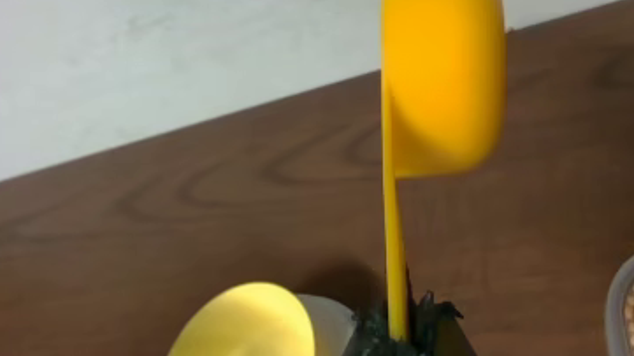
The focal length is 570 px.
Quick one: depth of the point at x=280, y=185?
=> It's about 57.4 cm away.
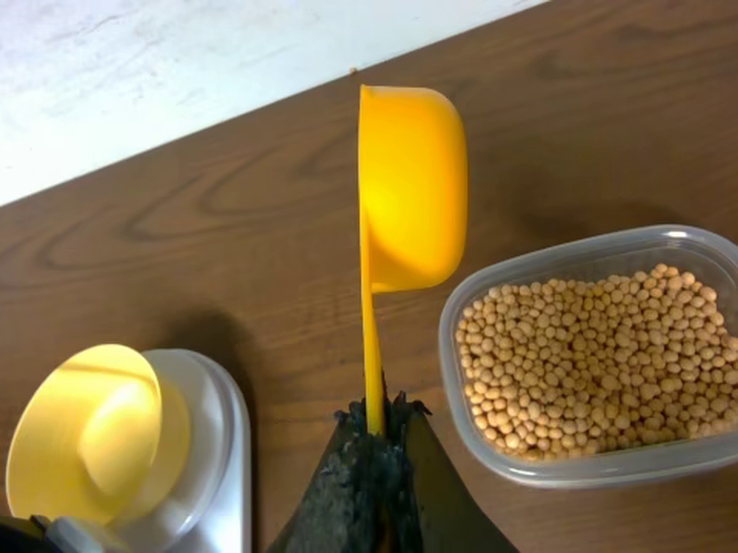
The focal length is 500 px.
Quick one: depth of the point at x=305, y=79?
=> It's about 50.4 cm away.
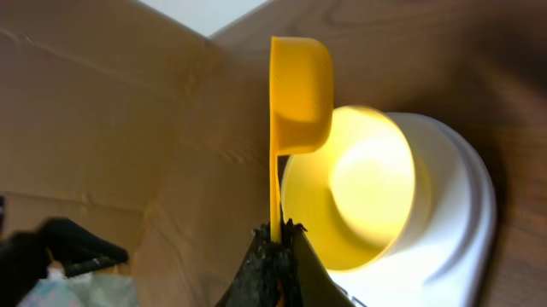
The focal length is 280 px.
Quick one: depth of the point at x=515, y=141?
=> It's about 18.9 cm away.
